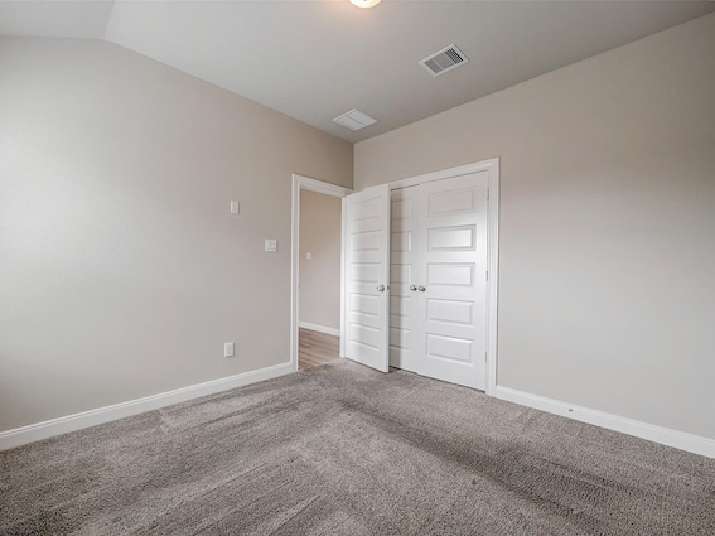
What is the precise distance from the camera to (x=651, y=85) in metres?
2.29

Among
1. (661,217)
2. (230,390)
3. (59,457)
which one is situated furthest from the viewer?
(230,390)

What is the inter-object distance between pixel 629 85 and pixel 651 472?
2590 millimetres

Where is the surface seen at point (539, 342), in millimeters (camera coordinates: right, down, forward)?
(1552, 639, 2756)

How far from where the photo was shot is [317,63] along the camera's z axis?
2544mm

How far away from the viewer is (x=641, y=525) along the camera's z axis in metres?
1.52

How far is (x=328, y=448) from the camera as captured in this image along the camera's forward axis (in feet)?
6.73

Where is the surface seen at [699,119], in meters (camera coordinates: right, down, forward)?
(2.23, -0.98, 2.14)

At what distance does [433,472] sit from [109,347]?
2432 millimetres

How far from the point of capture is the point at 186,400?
269cm

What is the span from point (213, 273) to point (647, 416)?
3578 millimetres

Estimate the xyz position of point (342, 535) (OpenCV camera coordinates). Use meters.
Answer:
(-0.07, 1.18, 1.39)

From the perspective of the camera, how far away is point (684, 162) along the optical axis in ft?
7.18

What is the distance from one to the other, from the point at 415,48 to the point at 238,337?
2.91 metres

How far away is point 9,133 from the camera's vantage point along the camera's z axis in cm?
194

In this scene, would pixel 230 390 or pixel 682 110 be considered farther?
pixel 230 390

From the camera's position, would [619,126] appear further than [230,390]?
No

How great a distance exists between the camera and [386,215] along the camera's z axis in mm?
3584

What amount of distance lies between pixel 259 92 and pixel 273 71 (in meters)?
0.41

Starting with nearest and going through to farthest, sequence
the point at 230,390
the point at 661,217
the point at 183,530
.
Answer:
1. the point at 183,530
2. the point at 661,217
3. the point at 230,390

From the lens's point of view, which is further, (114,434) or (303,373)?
(303,373)

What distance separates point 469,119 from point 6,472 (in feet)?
14.2

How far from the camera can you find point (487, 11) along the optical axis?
2.04 m
